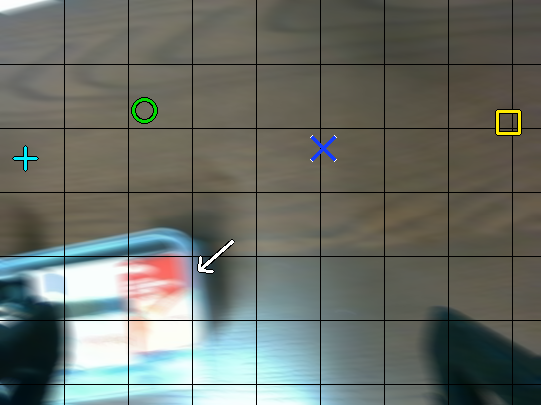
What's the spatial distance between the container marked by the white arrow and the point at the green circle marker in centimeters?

20.3 cm

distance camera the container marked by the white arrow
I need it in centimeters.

34.7 cm

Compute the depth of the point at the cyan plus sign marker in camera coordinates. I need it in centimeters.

43.2 cm

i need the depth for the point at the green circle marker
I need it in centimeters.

41.8 cm

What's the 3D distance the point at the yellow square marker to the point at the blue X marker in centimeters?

17.8 cm

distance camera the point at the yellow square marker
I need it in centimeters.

36.9 cm

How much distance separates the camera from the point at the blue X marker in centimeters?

39.0 cm

